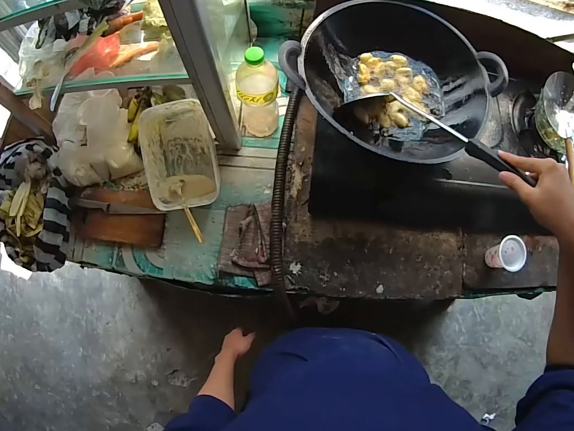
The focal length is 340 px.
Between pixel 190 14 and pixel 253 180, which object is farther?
pixel 253 180

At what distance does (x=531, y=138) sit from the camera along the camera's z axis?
0.636 m

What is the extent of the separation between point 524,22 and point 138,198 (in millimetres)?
968

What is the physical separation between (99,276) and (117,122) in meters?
1.048

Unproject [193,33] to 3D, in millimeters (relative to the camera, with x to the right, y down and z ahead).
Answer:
(-116, -216, 356)

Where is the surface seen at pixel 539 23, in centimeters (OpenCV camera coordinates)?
(59.8, -44.8, 54.1)

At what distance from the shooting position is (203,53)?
1.312ft

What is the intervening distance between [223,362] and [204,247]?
0.229 metres

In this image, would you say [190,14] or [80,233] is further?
[80,233]

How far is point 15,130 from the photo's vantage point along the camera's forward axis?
0.589 meters

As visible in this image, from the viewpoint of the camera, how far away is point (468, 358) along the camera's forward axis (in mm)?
1308

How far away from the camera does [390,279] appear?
2.113 ft

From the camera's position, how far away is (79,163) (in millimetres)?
650

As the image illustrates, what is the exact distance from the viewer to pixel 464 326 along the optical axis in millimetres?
1338

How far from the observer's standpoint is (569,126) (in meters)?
0.558

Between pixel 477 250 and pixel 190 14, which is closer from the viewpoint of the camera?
pixel 190 14

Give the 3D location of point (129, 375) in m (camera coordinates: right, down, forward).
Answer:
(-0.703, 0.715, 1.268)

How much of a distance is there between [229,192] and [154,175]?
0.525ft

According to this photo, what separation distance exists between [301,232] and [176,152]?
304 mm

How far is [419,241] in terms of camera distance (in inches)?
26.10

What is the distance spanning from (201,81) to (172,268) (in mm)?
378
